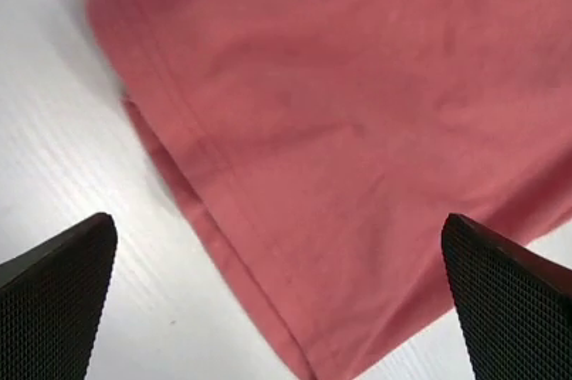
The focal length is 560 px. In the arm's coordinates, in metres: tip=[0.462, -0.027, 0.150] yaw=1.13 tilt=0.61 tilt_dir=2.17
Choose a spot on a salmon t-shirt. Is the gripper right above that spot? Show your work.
Salmon t-shirt: at (375, 27)
Spot straight below the gripper: (187, 104)
Offset right in the image ≈ 0.097 m
Offset up in the image ≈ 0.033 m
Image right, in the arm's axes = (cos(yaw), sin(yaw)) = (cos(1.13), sin(1.13)) = (0.427, 0.904)
Image up, in the arm's axes = (-sin(yaw), cos(yaw)) = (-0.904, 0.427)
Move = offset right × image right + offset up × image up = 0.097 × (0.427, 0.904) + 0.033 × (-0.904, 0.427) = (0.012, 0.102) m
Target = tip + move = (0.462, -0.027) + (0.012, 0.102) = (0.474, 0.075) m
Distance to move = √(0.012² + 0.102²) = 0.103 m
Lined up (within 0.02 m)? 0.103 ≥ 0.02, so no
